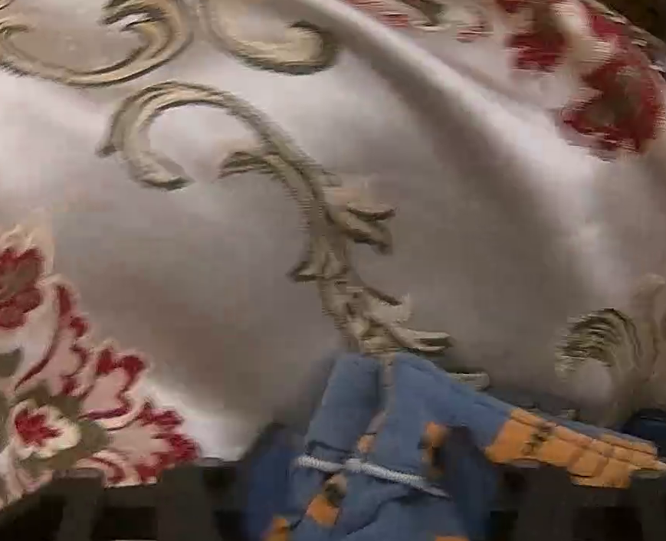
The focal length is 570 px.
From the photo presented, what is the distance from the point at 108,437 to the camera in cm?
13.8

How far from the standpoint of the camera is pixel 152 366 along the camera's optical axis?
5.84 inches

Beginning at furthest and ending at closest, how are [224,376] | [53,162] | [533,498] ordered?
[224,376] → [53,162] → [533,498]

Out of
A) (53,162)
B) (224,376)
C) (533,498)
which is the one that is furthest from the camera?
(224,376)

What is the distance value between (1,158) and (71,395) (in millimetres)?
66

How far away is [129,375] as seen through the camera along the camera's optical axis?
0.479ft

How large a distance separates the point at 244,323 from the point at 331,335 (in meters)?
0.024

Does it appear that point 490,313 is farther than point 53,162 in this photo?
Yes

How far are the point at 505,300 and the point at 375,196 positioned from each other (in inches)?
1.87

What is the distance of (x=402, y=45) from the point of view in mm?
134

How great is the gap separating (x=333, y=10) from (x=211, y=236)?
0.066 m

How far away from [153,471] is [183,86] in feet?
0.322

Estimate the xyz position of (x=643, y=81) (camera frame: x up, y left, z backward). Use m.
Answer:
(0.052, -0.082, -0.131)

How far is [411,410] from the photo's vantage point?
0.460 feet

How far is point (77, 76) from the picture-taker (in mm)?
136

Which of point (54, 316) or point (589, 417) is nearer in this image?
point (54, 316)

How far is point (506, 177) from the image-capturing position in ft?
0.453

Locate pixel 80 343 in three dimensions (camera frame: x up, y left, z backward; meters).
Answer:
(-0.019, 0.068, -0.141)

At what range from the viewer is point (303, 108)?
13.7 centimetres

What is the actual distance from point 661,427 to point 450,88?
0.121m

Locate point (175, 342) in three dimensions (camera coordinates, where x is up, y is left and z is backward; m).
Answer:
(-0.019, 0.042, -0.148)

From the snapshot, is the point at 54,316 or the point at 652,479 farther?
the point at 54,316

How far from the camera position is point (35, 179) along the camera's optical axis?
0.130 metres
